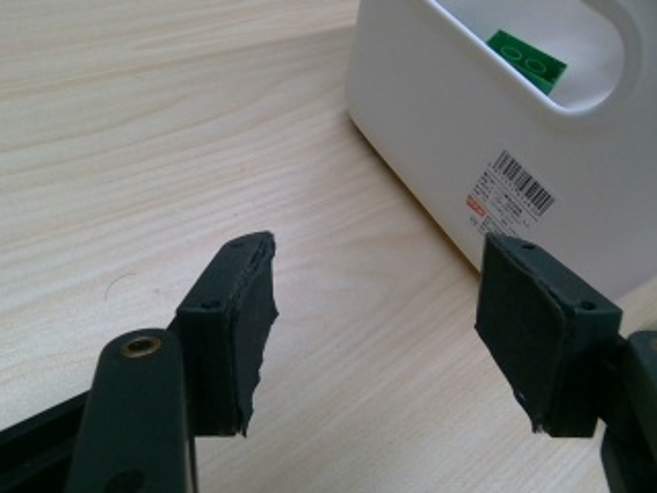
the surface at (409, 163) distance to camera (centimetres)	20
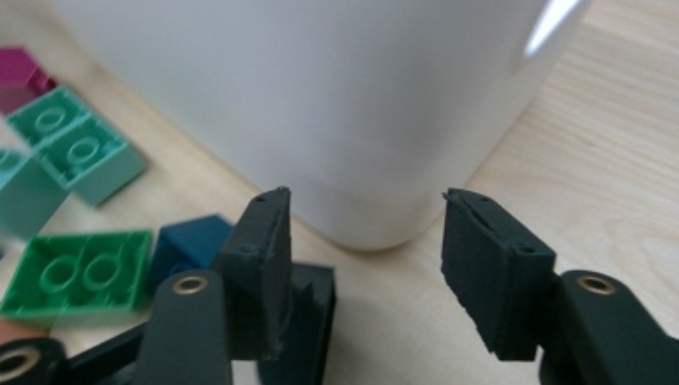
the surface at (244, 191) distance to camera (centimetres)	19
